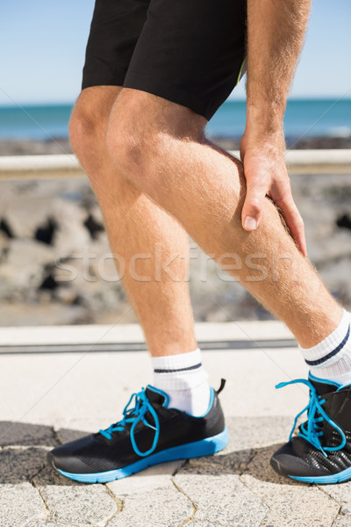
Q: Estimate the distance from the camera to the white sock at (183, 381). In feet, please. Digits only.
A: 4.3
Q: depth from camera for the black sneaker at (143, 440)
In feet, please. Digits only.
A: 4.3
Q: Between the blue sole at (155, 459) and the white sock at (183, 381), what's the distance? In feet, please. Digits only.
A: 0.4
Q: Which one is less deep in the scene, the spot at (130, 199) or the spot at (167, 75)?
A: spot at (167, 75)
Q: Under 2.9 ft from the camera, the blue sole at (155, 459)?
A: No
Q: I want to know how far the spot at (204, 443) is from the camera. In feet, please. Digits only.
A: 4.4
